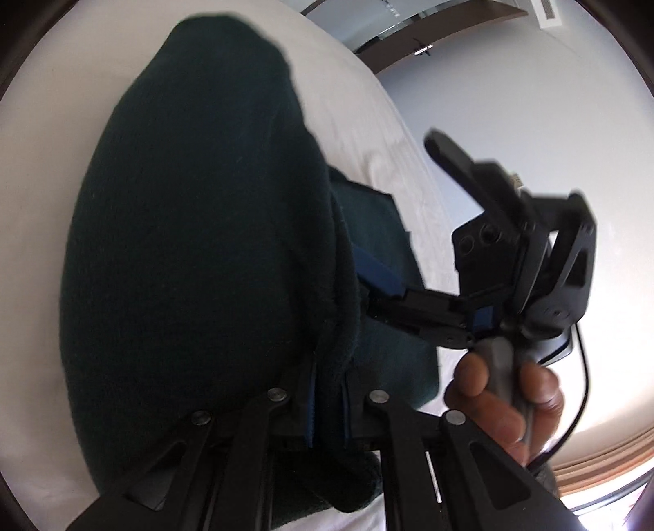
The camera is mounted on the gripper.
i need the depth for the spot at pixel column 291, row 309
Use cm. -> Roughly 11.9 cm.
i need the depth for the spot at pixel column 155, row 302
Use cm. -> Roughly 8.0 cm.
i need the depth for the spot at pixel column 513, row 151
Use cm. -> Roughly 111.2 cm.
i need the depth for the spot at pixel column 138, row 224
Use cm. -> Roughly 8.0 cm.
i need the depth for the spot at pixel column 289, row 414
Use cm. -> Roughly 7.3 cm.
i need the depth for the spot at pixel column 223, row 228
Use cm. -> Roughly 10.7 cm.
